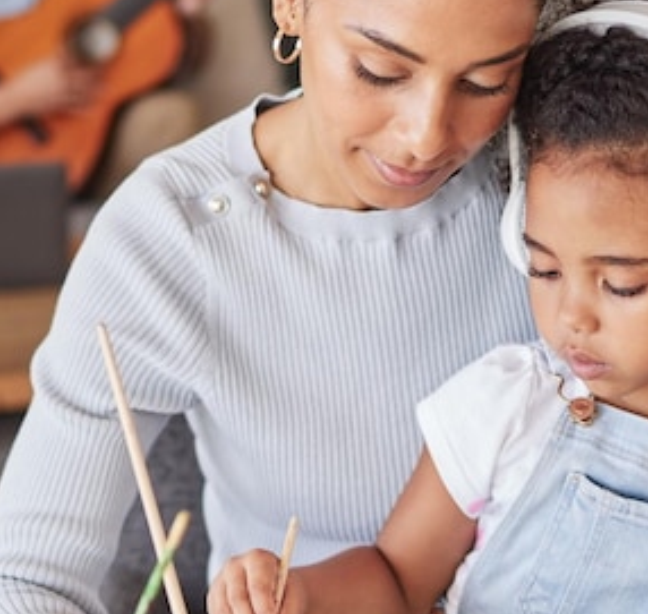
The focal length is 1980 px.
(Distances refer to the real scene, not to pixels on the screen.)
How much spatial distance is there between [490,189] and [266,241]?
18 cm

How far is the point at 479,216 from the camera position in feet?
4.71

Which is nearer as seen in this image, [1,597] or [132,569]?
[1,597]

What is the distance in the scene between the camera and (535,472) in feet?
4.18

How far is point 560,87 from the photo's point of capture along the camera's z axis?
4.07ft

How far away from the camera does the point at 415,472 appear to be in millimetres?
1343

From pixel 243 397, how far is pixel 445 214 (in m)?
0.20

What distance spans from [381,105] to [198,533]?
1.52 feet

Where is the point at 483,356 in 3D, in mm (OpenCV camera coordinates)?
(111, 35, 1384)

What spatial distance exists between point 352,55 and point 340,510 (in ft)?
1.17

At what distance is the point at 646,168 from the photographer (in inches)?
47.6

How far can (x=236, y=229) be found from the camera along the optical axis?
54.0 inches

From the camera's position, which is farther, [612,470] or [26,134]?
[26,134]

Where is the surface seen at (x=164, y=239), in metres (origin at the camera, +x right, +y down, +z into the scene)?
(-0.11, -0.05, 1.36)

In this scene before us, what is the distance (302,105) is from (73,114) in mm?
2596

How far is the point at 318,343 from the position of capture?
54.9 inches

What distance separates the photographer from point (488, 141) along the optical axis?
138 cm

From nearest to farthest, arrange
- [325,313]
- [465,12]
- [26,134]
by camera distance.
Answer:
[465,12]
[325,313]
[26,134]

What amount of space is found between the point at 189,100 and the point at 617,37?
2.82 meters

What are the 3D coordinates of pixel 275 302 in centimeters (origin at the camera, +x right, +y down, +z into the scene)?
(-3, 0, 138)

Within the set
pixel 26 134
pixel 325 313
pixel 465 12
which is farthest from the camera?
pixel 26 134

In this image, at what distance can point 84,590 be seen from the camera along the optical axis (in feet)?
4.21
